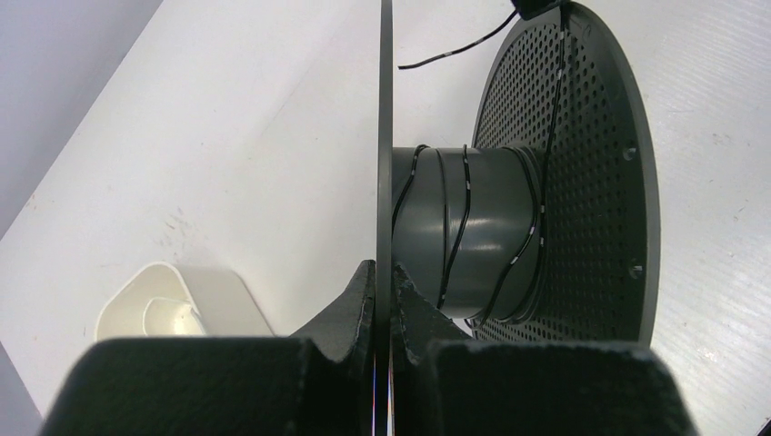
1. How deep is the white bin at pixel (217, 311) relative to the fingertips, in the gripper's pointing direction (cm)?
Something like 6.3 cm.
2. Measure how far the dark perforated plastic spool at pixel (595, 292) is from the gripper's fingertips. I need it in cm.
7.1 cm.
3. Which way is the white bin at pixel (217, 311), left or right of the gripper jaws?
Should be left.
